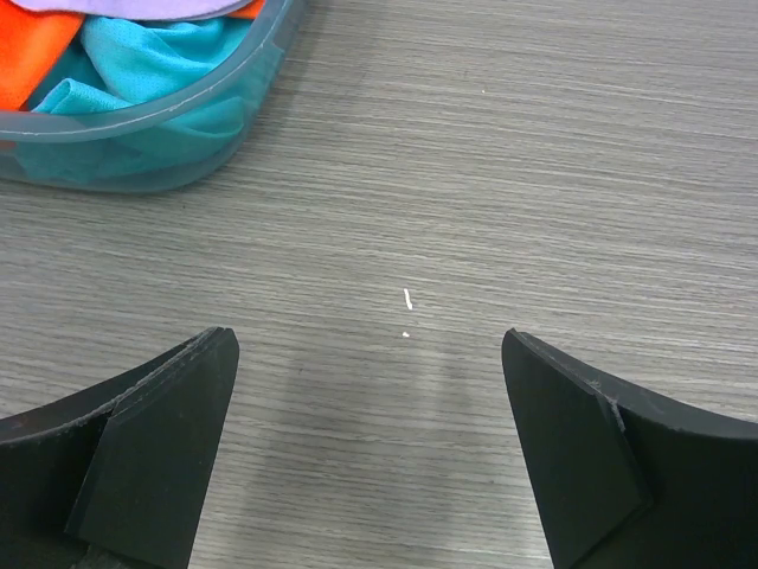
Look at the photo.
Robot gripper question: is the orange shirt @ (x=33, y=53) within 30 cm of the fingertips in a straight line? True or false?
true
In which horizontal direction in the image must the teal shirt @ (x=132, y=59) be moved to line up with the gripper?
right
